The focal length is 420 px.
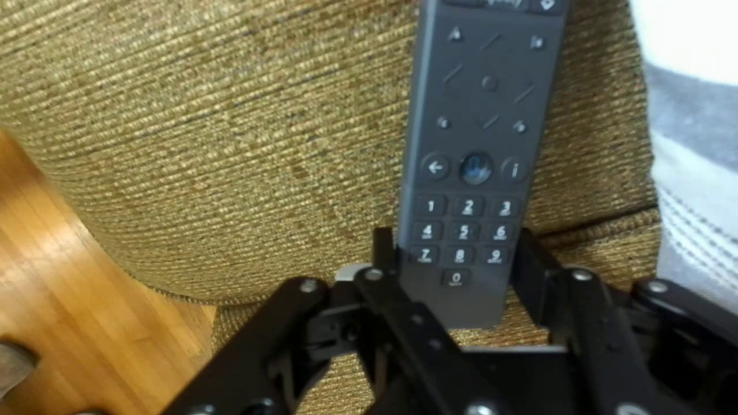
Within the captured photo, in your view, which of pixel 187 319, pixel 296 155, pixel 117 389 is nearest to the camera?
pixel 296 155

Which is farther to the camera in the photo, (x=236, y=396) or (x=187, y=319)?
(x=187, y=319)

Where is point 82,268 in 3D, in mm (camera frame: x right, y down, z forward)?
(-591, 122, 864)

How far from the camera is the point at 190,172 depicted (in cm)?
17.2

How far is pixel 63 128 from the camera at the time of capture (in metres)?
0.17

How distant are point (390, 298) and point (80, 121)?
0.463ft

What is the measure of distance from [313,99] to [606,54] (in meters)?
0.10

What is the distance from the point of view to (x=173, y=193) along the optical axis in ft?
0.59

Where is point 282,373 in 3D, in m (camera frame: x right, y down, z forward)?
(-0.020, 0.037, 0.095)

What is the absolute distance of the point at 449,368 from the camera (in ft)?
0.26

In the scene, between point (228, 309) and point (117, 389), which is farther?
point (117, 389)

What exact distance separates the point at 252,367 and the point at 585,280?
9.4 cm

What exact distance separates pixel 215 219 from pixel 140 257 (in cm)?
5.8

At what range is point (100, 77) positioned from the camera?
153 mm

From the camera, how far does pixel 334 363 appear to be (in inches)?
8.68

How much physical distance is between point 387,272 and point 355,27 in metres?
0.08

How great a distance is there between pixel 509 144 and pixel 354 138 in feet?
0.19

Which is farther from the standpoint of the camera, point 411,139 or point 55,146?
point 55,146

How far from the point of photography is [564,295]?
0.383ft

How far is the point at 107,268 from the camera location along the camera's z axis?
0.85 metres

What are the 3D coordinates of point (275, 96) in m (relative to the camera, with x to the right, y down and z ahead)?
(-0.035, -0.041, 0.153)

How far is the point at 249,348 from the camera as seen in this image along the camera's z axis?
9.3 cm

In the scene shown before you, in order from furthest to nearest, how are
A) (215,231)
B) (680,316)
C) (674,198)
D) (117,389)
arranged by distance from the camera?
(117,389)
(215,231)
(674,198)
(680,316)
